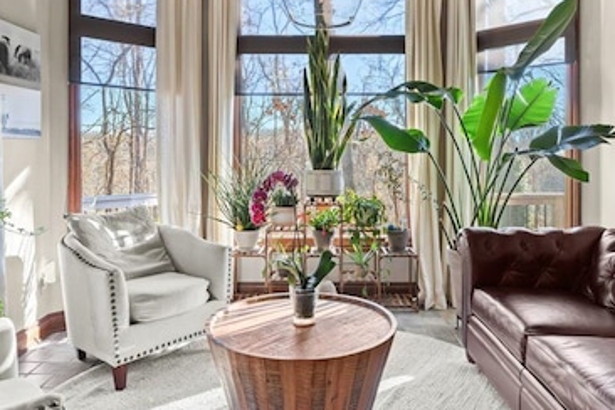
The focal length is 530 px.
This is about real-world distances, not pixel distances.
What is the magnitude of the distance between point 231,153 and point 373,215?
4.33 feet

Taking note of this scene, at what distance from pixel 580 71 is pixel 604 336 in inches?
86.4

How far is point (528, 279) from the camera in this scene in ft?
10.2

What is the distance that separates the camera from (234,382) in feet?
7.16

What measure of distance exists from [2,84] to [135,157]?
4.16 ft

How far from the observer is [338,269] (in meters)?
4.47

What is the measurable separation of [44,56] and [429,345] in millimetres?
3270

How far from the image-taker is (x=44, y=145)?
367 cm

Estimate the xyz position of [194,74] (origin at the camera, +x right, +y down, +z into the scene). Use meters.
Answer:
(-0.94, -1.09, 4.34)

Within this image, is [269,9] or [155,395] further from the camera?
[269,9]

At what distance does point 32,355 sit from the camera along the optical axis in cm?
342

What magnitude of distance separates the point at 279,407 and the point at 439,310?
253 centimetres

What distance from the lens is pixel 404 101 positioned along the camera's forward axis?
446 centimetres

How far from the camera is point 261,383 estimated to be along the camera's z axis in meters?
2.10

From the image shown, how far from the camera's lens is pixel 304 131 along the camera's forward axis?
4302mm

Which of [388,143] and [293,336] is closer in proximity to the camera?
[293,336]

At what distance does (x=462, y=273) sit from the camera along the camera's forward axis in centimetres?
321

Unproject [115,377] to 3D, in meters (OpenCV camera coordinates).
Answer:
(-1.00, 0.88, 2.90)

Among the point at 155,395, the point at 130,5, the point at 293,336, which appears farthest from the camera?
the point at 130,5

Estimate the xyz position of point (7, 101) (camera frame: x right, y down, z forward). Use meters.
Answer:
(-1.81, -0.63, 3.20)

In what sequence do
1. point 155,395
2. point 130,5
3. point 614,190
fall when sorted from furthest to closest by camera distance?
point 130,5, point 614,190, point 155,395

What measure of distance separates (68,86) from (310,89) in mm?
1779

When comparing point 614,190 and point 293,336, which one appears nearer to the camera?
point 293,336
